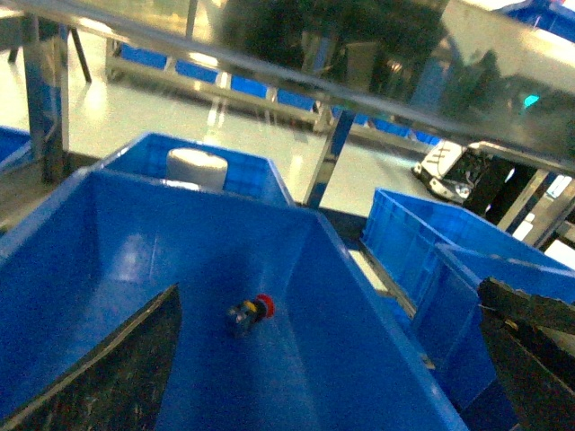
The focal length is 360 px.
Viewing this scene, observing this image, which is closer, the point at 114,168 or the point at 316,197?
the point at 114,168

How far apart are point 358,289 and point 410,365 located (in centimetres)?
11.6

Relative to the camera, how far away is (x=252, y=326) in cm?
54.6

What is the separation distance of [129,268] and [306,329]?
0.938ft

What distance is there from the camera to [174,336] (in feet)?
0.334

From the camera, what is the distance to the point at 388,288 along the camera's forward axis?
0.875m

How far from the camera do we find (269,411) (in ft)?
1.403

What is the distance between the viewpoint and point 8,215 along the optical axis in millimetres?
692

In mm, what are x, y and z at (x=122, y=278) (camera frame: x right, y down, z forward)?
(-269, 84, 561)

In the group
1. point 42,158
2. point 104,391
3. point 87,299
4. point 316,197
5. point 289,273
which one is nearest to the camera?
point 104,391

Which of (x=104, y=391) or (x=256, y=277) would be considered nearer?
(x=104, y=391)

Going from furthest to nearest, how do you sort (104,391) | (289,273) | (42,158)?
(42,158), (289,273), (104,391)

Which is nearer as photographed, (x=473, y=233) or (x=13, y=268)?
(x=13, y=268)

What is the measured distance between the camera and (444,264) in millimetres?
620

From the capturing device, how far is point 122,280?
0.561 meters

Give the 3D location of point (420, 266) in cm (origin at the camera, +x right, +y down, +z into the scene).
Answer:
(27.0, 8.9, 78.3)

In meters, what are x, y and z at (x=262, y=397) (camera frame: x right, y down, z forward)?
(-0.041, 0.212, 0.443)

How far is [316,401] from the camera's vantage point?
0.446 meters

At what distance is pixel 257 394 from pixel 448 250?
401 millimetres

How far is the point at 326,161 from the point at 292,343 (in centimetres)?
54.8

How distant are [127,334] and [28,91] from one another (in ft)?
3.160

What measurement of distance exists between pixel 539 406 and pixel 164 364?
8.6 cm

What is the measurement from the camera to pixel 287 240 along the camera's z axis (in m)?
0.590
